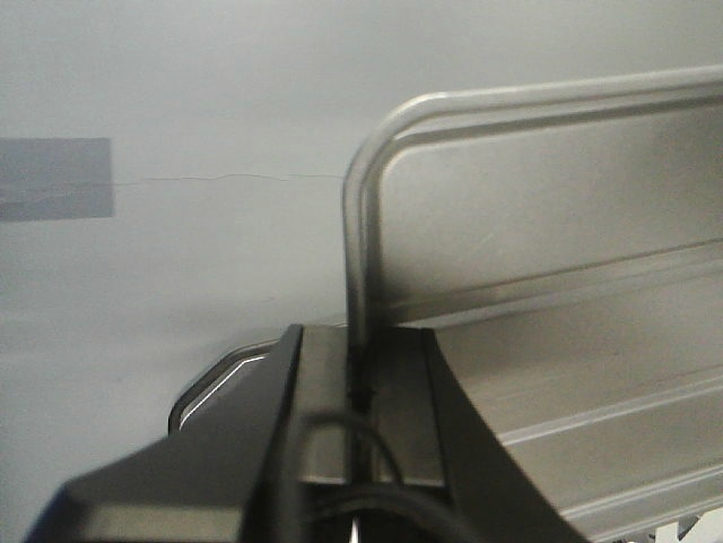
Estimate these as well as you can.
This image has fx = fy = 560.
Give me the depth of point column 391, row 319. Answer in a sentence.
Its depth is about 0.131 m.
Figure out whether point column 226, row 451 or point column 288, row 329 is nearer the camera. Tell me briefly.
Point column 226, row 451, I think.
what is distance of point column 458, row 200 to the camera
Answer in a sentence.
I'd say 0.131 m.
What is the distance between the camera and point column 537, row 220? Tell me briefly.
Estimated at 0.140 m.
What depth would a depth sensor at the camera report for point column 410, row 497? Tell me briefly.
Around 0.068 m.
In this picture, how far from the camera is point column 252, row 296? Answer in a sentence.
The camera is 0.986 m from point column 252, row 296.
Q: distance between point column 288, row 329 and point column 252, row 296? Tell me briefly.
About 0.885 m.
